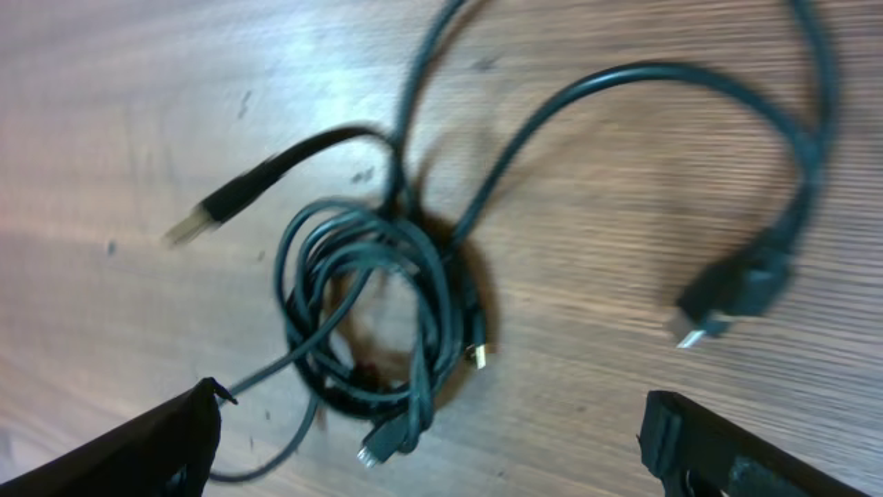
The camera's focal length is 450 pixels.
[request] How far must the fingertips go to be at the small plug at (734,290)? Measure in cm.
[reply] 11.2 centimetres
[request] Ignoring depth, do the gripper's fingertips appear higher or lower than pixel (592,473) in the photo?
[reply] higher
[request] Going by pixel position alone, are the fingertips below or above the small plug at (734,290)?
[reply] below
